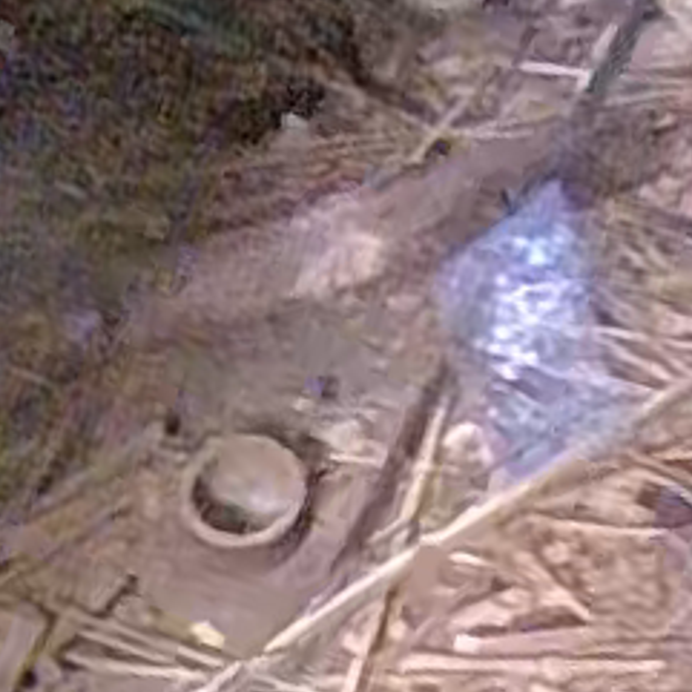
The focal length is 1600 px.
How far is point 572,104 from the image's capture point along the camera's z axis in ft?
2.982

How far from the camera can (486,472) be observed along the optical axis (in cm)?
78.5

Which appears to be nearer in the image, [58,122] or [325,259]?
[325,259]

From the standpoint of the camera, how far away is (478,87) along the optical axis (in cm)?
91.2

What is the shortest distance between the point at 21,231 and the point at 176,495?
0.607 feet

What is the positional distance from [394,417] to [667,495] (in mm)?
141

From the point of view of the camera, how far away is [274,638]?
2.483 feet

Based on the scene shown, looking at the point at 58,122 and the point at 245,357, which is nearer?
the point at 245,357

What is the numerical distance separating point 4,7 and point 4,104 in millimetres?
59

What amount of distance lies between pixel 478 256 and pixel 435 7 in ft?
0.594

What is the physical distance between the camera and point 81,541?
2.597 feet

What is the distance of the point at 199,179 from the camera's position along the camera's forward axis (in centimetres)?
87.5

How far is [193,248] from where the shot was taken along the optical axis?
85.0 cm

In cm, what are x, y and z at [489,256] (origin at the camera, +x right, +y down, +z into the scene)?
(7.3, -4.5, 81.3)

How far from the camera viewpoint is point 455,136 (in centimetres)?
90.0

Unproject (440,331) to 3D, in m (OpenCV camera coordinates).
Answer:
(0.048, -0.007, 0.819)

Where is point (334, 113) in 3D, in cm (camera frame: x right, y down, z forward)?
(-0.6, -12.9, 89.9)

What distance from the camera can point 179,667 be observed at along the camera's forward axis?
0.755m

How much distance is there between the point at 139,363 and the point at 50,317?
58 millimetres

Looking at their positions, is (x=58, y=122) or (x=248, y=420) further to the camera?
(x=58, y=122)

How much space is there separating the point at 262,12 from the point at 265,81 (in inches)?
1.72
